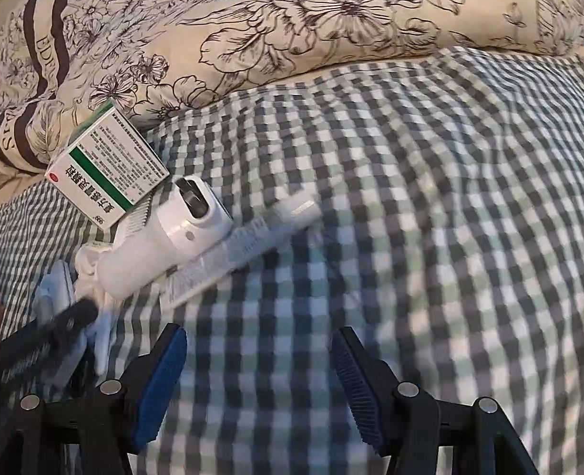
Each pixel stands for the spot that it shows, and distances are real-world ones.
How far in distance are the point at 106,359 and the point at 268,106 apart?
0.245 metres

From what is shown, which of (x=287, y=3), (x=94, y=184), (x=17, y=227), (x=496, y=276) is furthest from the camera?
(x=17, y=227)

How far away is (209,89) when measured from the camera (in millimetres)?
271

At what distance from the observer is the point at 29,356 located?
0.100 m

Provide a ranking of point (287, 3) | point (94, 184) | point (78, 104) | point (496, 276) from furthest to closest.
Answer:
point (78, 104), point (287, 3), point (94, 184), point (496, 276)

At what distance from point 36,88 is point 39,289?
58.1cm

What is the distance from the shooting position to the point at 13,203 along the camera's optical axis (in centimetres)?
34.3

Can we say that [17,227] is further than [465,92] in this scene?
Yes

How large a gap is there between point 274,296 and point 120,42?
45.7 centimetres

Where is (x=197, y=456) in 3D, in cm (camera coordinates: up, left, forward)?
(-11.7, 4.8, 12.0)

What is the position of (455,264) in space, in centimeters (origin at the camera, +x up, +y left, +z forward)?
(-1.3, -8.9, 14.1)

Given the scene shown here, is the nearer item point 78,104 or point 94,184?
point 94,184

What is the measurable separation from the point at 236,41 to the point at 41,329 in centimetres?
29.5

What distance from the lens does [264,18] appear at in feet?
0.770

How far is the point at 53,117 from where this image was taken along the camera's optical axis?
280 mm

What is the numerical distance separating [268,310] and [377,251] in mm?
69

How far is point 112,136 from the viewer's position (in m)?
0.180

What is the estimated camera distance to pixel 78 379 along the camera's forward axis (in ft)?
0.514

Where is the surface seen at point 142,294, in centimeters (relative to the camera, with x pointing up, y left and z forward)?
(-4.0, 10.5, 18.6)

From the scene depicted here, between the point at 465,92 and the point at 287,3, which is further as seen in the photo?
the point at 287,3

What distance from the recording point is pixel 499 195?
0.156 meters

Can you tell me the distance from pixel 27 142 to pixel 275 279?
0.434m

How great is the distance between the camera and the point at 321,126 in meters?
0.218
